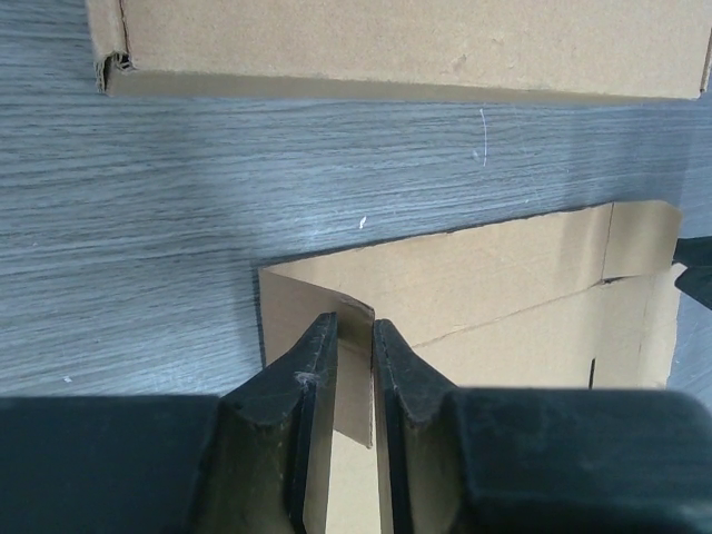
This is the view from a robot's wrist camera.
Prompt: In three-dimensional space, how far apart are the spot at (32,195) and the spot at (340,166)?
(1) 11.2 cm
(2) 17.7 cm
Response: 1

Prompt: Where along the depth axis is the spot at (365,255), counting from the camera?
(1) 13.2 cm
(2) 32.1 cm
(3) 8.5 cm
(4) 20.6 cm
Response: 4

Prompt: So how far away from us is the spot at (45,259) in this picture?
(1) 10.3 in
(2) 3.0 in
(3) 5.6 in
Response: 3

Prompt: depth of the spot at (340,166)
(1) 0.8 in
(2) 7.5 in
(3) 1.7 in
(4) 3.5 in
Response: 2

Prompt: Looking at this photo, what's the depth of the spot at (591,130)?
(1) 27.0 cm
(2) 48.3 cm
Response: 1

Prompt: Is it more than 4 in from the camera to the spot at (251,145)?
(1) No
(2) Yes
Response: 2

